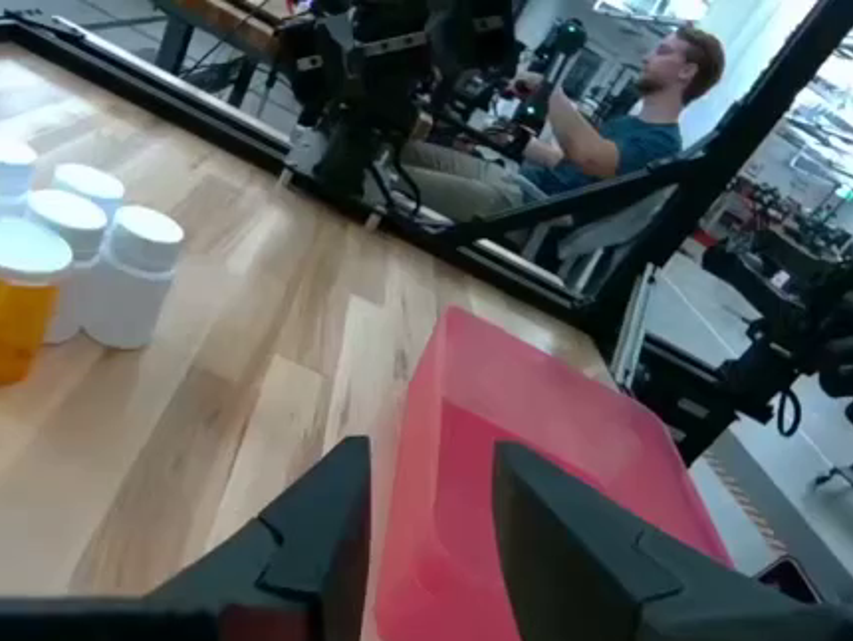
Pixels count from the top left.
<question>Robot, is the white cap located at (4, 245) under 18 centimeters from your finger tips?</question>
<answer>no</answer>
